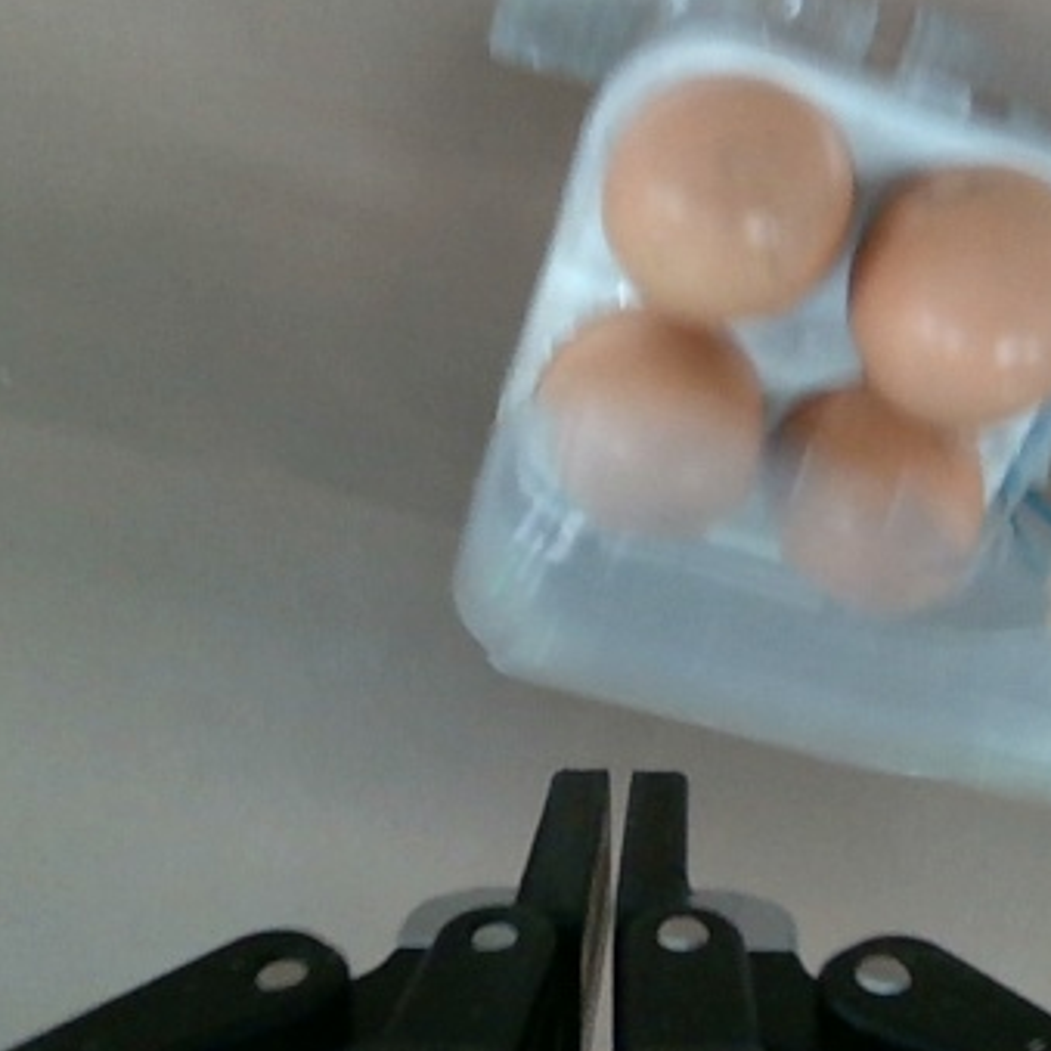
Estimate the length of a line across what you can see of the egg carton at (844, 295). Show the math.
Actual span ≈ 16.4 cm
Endpoints: (764, 739), (896, 13)
Apparent span = √((896 - 764)² + (739 - 13)²) = 738 px
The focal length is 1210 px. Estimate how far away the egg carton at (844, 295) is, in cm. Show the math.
Distance = focal length × actual span / apparent span = 1210 × 16.4 / 738 = 26.9 cm
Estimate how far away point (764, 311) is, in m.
0.207
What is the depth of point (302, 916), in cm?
35.2
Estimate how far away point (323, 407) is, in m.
0.268
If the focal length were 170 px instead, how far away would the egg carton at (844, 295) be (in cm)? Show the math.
Distance = focal length × actual span / apparent span = 170 × 16.4 / 738 = 3.8 cm
